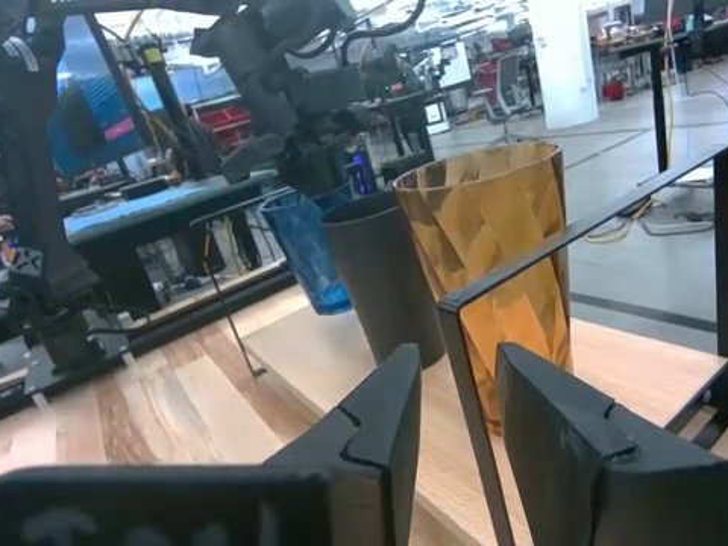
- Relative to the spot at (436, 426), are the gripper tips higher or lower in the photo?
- Higher.
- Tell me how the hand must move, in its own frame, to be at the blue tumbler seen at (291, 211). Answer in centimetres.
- 11.8 cm left, 4.7 cm down, 34.3 cm forward.
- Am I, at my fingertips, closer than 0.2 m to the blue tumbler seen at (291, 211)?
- No.
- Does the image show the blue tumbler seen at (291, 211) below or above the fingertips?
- Above.
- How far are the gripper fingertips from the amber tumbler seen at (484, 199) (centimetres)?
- About 13.6 cm.
